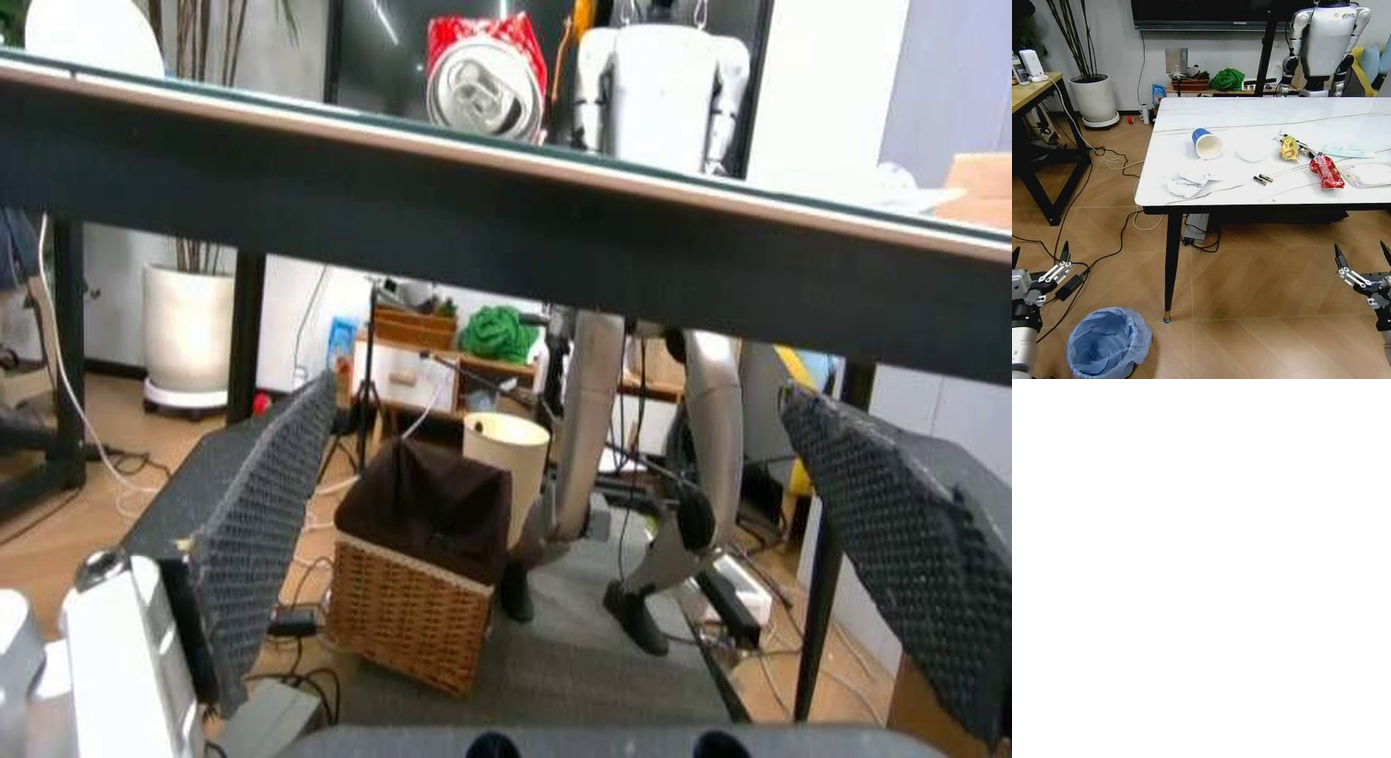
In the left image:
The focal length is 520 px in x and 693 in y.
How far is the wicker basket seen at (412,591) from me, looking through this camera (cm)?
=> Maybe 94 cm.
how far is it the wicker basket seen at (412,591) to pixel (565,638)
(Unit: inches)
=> 16 in
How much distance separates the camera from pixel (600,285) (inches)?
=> Close to 9 in.
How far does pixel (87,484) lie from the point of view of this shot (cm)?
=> Looks like 164 cm.
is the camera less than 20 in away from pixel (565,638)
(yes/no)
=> no
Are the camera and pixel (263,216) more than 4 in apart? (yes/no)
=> yes
